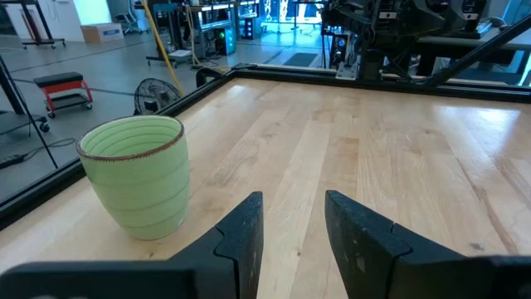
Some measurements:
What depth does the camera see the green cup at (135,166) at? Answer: 0.209 meters
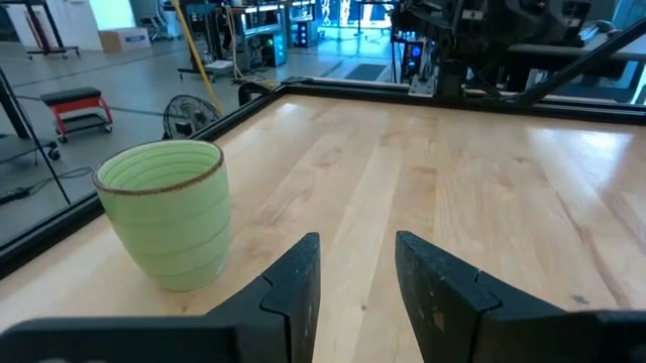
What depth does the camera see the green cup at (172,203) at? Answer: 0.212 meters
